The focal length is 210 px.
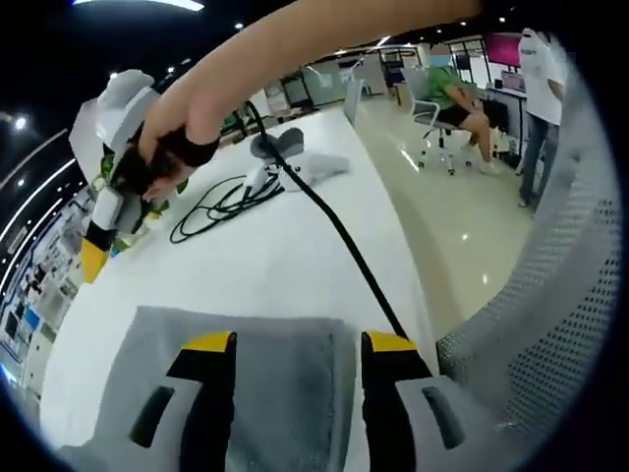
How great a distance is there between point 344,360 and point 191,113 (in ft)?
0.720

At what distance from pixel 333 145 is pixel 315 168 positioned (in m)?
0.227

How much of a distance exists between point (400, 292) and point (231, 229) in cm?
28.8

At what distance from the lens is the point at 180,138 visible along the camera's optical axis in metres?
0.139

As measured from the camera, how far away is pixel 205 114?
4.65 inches

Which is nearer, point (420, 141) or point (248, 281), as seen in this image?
point (248, 281)

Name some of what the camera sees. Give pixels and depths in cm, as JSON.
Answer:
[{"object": "white table", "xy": [285, 265], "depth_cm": 24.0}]

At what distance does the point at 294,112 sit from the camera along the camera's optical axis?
16.467 feet

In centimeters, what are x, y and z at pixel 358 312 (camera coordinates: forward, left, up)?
(17.0, -4.4, -6.3)

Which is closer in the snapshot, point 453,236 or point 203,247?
point 203,247

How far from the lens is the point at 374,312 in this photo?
164mm

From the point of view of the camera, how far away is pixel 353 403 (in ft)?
0.364

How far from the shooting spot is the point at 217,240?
0.335m

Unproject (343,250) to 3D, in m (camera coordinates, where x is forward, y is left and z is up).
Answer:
(0.232, -0.040, -0.013)

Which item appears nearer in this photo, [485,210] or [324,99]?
[485,210]

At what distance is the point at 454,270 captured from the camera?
107.0 cm

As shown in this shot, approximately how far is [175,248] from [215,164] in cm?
67.8

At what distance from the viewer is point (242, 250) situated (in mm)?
290
